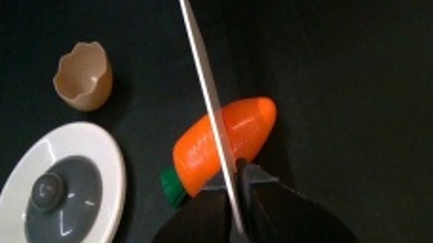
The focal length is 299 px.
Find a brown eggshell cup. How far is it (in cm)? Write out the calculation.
Position in the image: (86, 71)
Edge pixels: (64, 55), (107, 97)
Apparent span = √((107 − 64)² + (97 − 55)²) = 60 px
True span ≈ 4.8 cm
Distance = focal length × true span / apparent span = 299 × 4.8 / 60 = 23.9 cm
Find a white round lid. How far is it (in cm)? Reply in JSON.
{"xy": [63, 208], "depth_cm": 20.3}
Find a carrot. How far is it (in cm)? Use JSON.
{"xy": [198, 156], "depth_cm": 18.1}
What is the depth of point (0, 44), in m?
0.32
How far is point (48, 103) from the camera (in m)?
0.27
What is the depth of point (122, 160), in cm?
22.1
